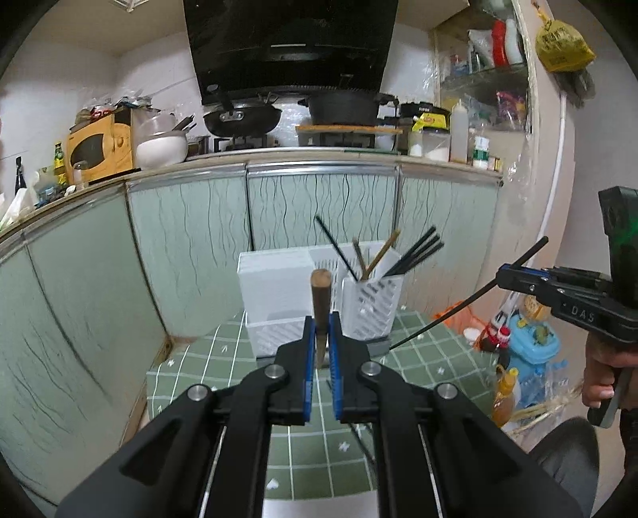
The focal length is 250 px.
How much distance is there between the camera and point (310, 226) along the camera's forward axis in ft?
2.429

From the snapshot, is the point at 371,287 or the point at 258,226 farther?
the point at 258,226

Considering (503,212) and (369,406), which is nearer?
(369,406)

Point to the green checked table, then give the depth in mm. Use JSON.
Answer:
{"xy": [423, 351], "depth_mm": 418}

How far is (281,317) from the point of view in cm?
35.4

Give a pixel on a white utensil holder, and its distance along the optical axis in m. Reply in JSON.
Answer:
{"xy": [275, 279], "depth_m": 0.330}

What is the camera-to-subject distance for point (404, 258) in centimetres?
34.3

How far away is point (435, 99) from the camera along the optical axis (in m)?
1.025

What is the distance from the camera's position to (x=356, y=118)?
0.790 m

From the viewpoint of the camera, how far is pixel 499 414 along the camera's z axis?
0.430 metres

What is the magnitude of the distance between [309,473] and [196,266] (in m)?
0.723

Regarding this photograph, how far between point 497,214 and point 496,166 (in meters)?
0.184

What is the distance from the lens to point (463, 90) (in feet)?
2.676

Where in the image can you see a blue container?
(530,351)

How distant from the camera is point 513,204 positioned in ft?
2.133

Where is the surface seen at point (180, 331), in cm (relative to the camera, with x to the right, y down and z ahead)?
(-58.7, 28.4, 89.6)

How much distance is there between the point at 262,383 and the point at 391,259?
343 mm

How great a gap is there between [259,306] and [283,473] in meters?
0.240

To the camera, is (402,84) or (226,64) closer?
(226,64)

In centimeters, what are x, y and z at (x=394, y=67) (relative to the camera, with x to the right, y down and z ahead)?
(40.4, -105.3, 95.0)

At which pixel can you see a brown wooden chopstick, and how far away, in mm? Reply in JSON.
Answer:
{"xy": [320, 297], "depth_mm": 97}
